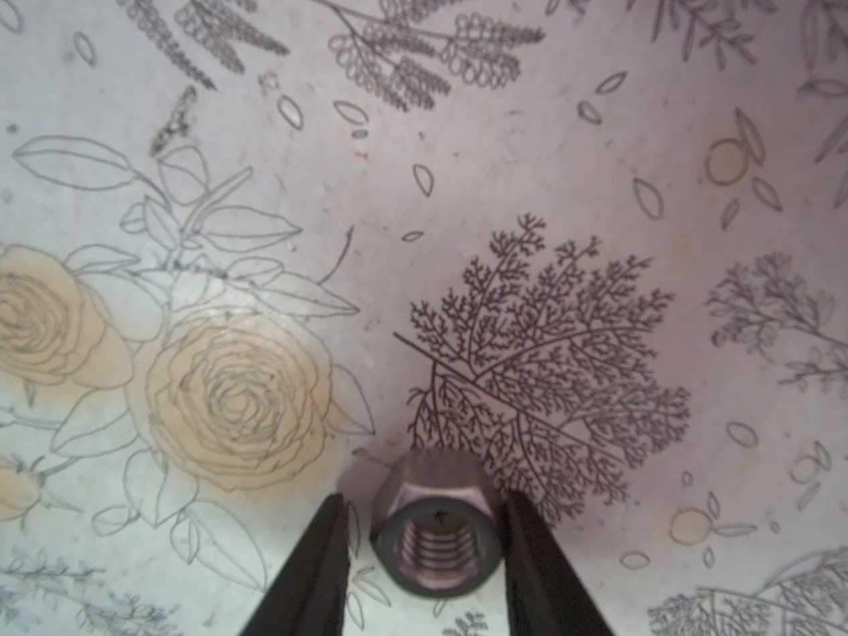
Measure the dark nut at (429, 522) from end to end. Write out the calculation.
Real size ≈ 2.4 cm
Edges: (372, 522), (497, 523)
Size in pixels = √((497 − 372)² + (523 − 522)²) = 125 px
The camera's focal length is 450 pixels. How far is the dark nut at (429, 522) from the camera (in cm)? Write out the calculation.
Distance = focal length × real size ÷ size in pixels = 450 × 2.4 ÷ 125 = 8.6 cm
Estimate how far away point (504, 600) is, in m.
0.104
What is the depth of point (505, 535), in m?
0.089
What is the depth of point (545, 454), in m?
0.095
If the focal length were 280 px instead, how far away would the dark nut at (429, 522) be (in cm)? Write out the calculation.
Distance = focal length × real size ÷ size in pixels = 280 × 2.4 ÷ 125 = 5.4 cm
